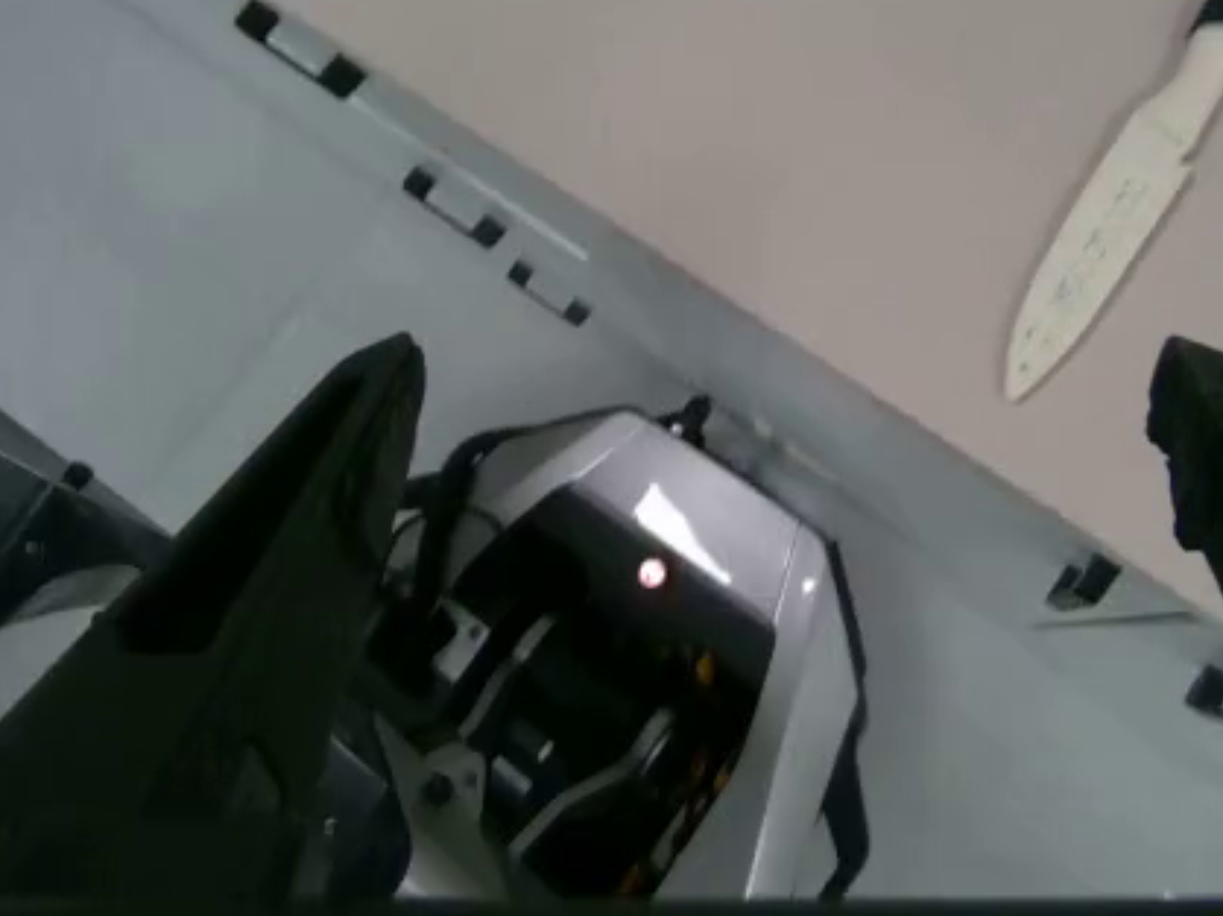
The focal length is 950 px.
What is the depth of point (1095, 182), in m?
0.320
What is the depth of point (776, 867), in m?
0.894
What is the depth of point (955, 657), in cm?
100.0
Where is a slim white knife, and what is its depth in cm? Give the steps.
Pixel: (1136, 179)
Edges: (1119, 135), (1186, 177)
Apparent span = √((1186 - 1119)² + (177 - 135)²) = 79 px
Actual span ≈ 2.6 cm
Distance from the camera = focal length · actual span / apparent span = 950 · 2.6 / 79 = 31.3 cm
